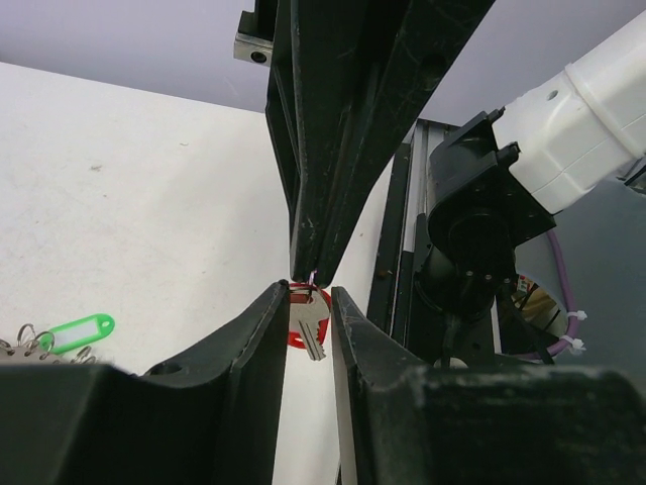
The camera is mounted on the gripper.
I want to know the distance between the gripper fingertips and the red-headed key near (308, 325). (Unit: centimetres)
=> 1.3
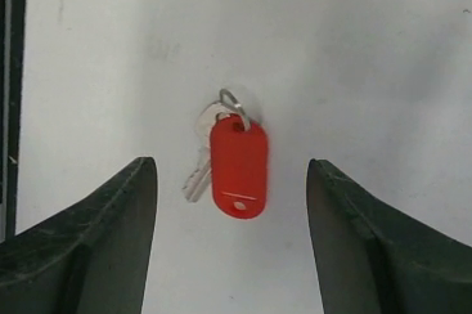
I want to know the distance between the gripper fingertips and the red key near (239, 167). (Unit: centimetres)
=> 4.3
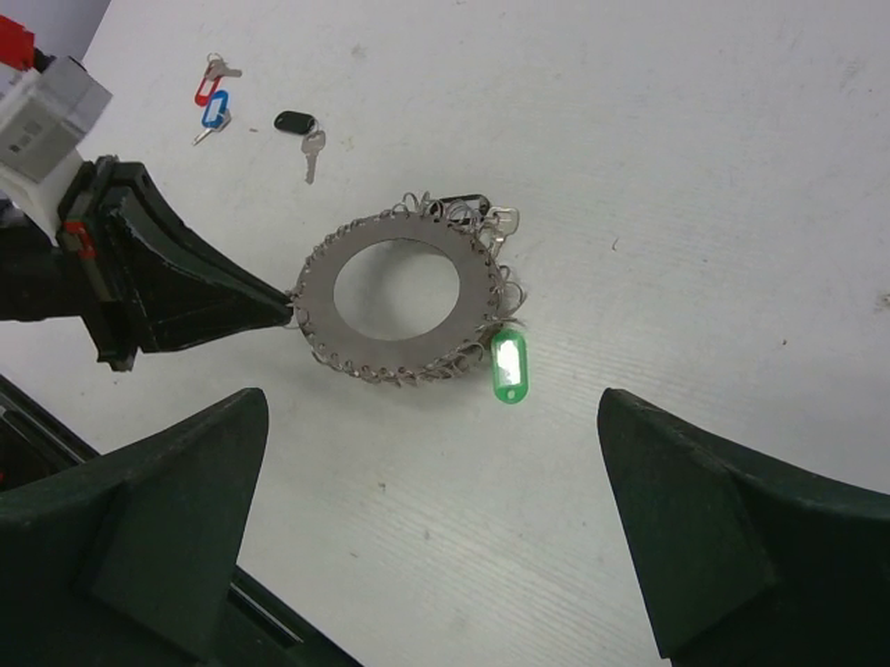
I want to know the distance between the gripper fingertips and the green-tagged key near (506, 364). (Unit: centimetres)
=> 21.5
